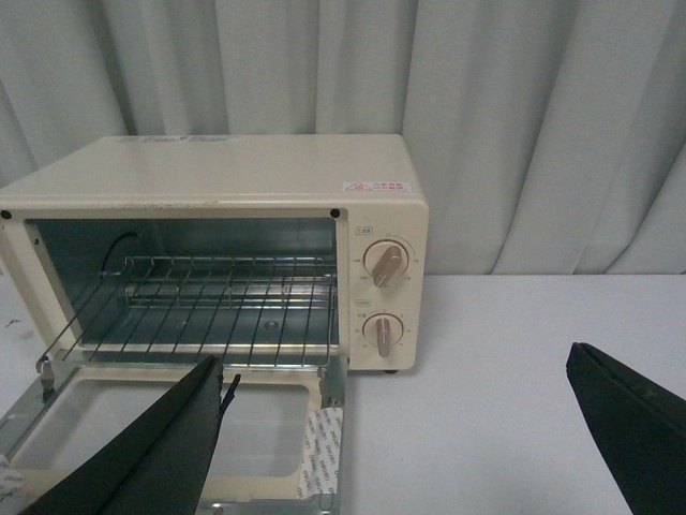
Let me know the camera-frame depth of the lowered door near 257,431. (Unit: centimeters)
Measured from the camera, the lowered door near 257,431 is 38.5 centimeters away.
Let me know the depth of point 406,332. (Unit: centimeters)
Measured from the camera, point 406,332 is 38.9 centimeters away.
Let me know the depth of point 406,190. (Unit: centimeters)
Measured from the camera, point 406,190 is 34.1 centimeters away.
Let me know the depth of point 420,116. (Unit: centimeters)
Measured from the camera, point 420,116 is 47.3 centimeters away.
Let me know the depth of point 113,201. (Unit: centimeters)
Measured from the camera, point 113,201 is 32.9 centimeters away.
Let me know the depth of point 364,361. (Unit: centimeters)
Measured from the camera, point 364,361 is 40.8 centimeters away.
